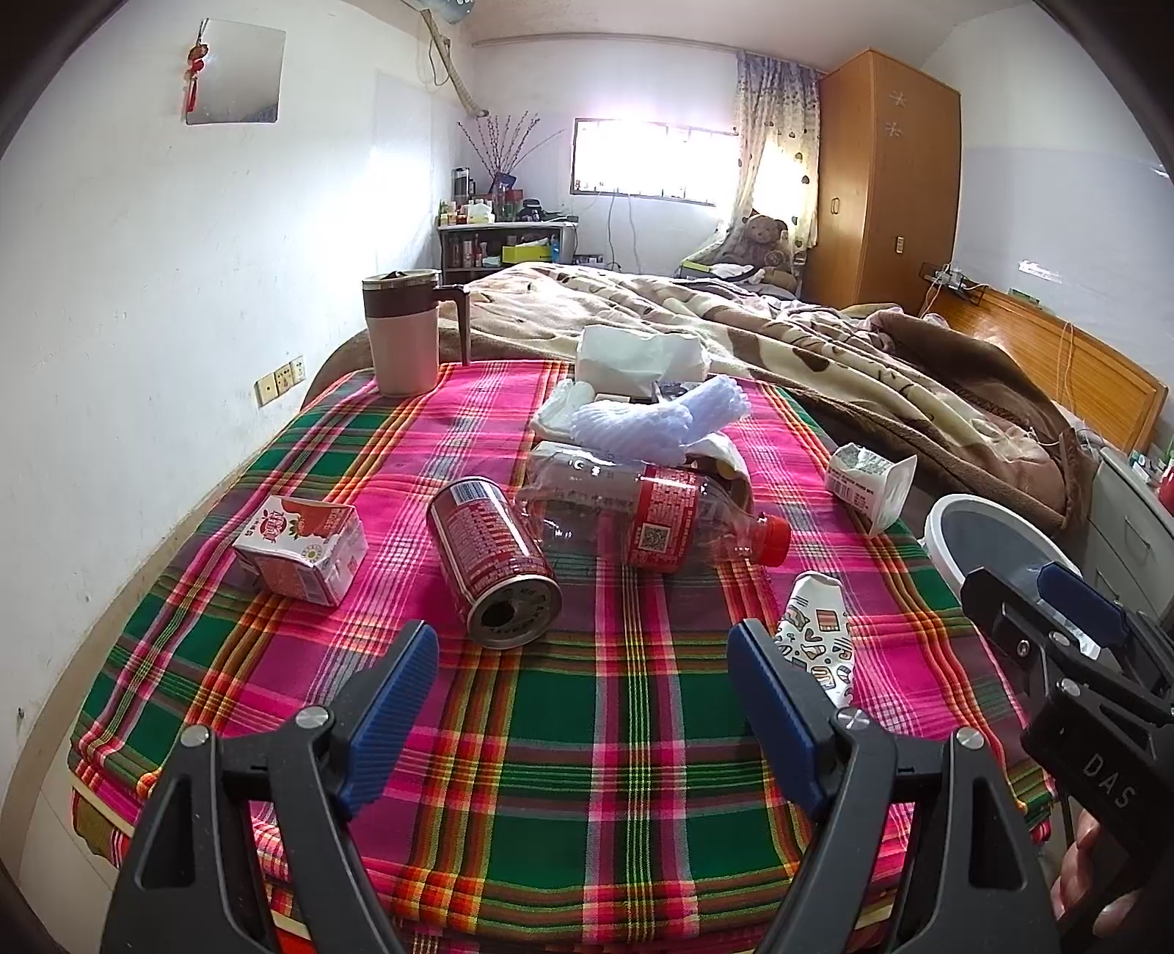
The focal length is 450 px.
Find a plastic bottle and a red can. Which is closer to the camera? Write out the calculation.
Plastic bottle: pixel (646, 511), depth ≈ 23.4 cm
Red can: pixel (494, 562), depth ≈ 19.8 cm
Depths: 19.8 < 23.4
Closer to the camera: red can
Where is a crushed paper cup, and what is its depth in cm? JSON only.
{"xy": [817, 637], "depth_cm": 19.1}
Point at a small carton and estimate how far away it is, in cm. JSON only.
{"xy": [301, 540], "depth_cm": 22.4}
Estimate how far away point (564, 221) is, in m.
2.140
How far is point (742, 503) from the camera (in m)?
0.265
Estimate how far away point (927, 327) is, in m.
0.937
